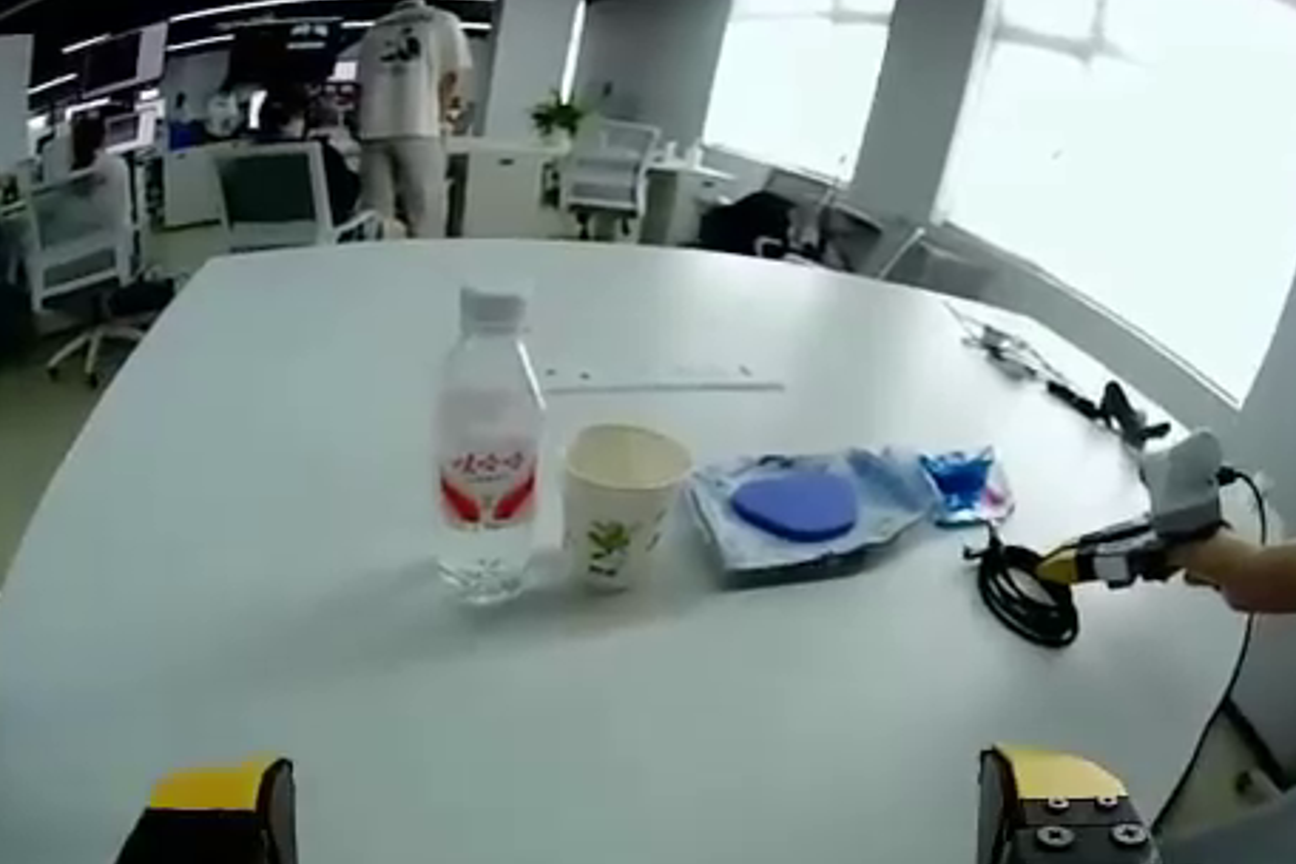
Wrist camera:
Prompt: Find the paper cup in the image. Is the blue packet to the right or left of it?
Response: Right

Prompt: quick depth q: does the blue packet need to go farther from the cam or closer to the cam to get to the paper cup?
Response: Closer

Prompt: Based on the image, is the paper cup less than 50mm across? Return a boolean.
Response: False

